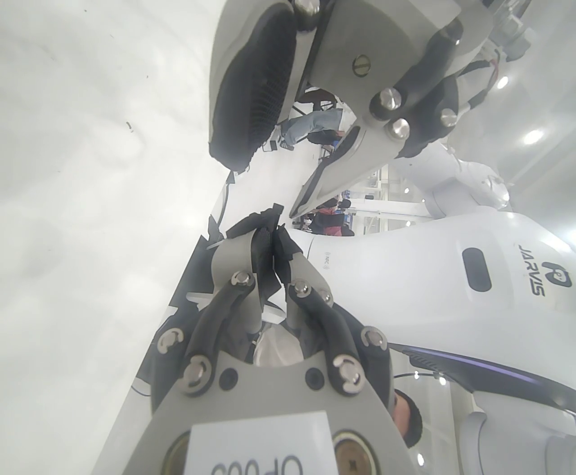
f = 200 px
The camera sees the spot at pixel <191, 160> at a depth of thirty-seven centimetres.
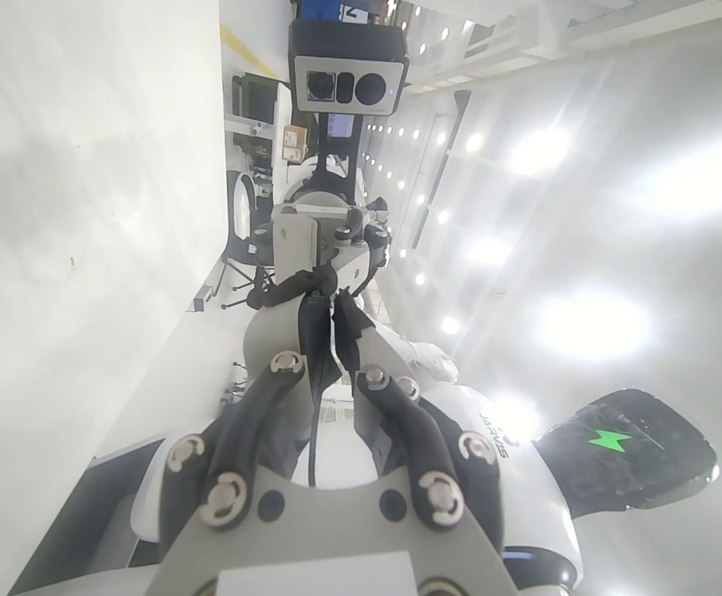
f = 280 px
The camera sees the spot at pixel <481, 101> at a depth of five hundred forty-two centimetres.
